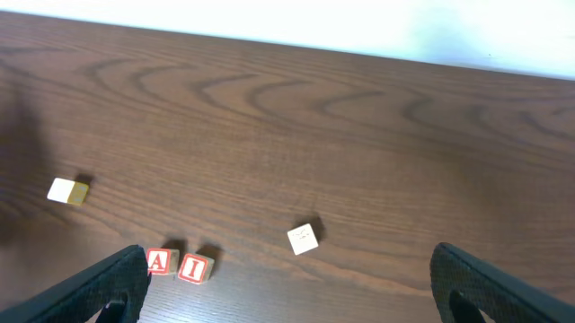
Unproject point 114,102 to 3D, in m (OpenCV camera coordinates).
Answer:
(-0.280, -0.095, 0.477)

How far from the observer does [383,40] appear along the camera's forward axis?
0.46m

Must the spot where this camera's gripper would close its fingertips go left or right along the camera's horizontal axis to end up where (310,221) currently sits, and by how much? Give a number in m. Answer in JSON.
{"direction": "right", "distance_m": 0.035}

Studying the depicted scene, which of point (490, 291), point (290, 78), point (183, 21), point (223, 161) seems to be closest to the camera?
point (490, 291)

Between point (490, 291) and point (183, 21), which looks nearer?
point (490, 291)

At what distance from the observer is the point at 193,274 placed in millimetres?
358

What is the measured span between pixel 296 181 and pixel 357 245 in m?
0.12

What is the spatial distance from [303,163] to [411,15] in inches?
10.36

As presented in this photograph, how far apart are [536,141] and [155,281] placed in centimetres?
56.4

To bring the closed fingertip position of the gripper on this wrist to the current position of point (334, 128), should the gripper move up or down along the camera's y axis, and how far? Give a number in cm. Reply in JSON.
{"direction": "up", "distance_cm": 8.2}

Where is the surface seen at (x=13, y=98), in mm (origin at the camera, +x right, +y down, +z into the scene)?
(-463, -106, 492)

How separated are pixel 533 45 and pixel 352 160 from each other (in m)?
0.31

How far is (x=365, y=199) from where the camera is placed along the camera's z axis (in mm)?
403

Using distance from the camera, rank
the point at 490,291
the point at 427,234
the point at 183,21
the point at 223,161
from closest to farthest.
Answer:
1. the point at 490,291
2. the point at 427,234
3. the point at 223,161
4. the point at 183,21

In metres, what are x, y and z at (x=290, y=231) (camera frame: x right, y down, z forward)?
(0.007, 0.090, 0.367)

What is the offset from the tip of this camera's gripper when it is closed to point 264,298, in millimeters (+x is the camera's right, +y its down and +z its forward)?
(-26, 143, 278)

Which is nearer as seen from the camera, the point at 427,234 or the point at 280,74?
the point at 427,234

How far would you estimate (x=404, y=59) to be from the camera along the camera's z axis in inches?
18.34

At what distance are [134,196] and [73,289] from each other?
398 mm

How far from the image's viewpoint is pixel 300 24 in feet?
1.54

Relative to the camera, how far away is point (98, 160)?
17.59 inches

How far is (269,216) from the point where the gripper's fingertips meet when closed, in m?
0.31

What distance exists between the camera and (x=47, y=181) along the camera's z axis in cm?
44.2

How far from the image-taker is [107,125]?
0.47 metres

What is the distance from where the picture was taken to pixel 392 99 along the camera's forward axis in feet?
1.46

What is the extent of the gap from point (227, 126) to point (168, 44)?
0.20 metres
